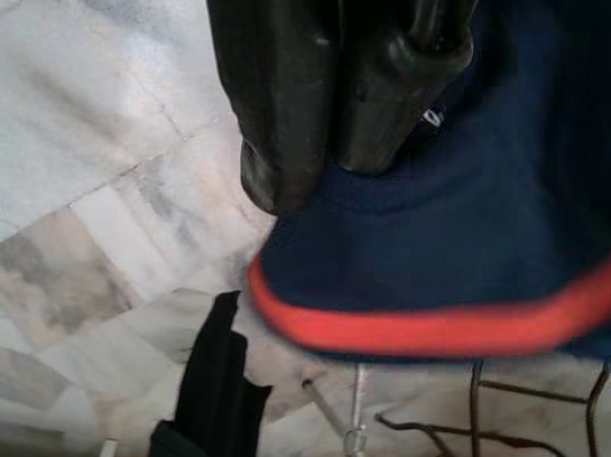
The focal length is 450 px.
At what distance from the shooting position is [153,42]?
29.28 inches

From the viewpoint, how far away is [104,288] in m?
1.07

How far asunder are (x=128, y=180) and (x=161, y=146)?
11.0 centimetres

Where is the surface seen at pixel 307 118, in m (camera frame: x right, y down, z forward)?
(0.000, -0.017, 0.068)

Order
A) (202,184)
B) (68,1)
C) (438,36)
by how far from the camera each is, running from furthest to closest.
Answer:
(202,184), (68,1), (438,36)

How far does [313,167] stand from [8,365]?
1.48 metres

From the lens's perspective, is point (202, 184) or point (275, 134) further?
point (202, 184)

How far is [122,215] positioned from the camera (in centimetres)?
94.0

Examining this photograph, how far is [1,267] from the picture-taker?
1.01 meters

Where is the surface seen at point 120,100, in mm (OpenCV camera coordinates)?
(-333, -231, 800)

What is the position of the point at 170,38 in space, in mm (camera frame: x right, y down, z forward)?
(-224, -316, 743)

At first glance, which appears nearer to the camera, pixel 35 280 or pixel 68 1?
pixel 68 1

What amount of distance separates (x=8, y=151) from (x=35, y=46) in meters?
0.23

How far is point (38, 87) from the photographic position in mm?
781

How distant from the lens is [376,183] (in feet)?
0.29

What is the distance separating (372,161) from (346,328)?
0.05 meters

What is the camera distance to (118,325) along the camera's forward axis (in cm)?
115.1

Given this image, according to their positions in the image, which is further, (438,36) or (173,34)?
(173,34)

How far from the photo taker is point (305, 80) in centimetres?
6.2

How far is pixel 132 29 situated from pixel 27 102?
24.7 cm

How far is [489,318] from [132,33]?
2.572 feet

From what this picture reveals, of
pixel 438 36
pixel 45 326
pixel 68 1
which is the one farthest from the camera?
pixel 45 326

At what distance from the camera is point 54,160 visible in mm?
863
